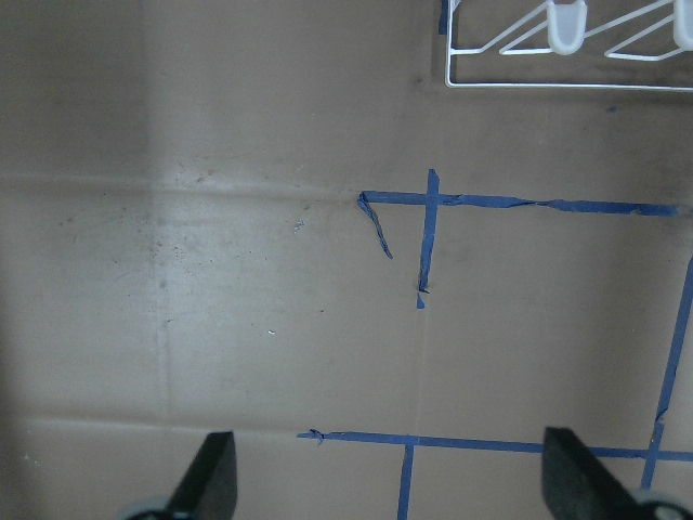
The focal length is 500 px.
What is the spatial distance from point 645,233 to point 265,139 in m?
0.344

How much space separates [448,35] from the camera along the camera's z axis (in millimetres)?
410

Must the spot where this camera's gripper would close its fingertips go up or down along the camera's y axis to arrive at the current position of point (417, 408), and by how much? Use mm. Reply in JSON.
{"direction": "down", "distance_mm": 88}

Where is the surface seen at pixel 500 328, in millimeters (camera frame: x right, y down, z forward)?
(142, 64, 470)

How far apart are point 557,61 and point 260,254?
0.988 ft

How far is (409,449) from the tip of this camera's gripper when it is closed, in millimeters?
370

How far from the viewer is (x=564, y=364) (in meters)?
0.475

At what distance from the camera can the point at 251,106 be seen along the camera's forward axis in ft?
1.417

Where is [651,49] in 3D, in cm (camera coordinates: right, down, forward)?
(24.5, -17.1, 40.6)

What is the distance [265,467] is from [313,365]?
0.125m

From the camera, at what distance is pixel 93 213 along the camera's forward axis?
1.509 ft

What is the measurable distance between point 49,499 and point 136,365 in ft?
0.644

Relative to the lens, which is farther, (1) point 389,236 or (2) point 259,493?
(2) point 259,493

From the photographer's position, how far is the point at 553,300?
1.513 feet

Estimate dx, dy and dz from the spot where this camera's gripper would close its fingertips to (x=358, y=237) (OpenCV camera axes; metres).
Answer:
(-0.003, -0.078, 0.295)

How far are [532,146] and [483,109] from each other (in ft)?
0.173

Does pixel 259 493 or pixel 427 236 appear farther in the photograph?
pixel 259 493

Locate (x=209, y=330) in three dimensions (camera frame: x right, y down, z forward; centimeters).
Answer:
(-13.3, 6.8, 48.2)

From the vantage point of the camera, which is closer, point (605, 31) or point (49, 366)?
point (605, 31)

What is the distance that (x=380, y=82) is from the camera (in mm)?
423

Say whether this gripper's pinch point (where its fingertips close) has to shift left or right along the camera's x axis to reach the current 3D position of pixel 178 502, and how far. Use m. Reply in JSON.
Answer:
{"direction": "left", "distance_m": 0.049}

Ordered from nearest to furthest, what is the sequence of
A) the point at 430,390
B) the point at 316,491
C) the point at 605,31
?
the point at 605,31, the point at 430,390, the point at 316,491

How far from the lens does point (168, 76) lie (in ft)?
1.406

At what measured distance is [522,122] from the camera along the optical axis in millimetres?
426

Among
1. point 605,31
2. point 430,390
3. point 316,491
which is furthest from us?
point 316,491

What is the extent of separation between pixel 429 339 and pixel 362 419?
106 millimetres

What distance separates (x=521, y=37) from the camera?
396 millimetres
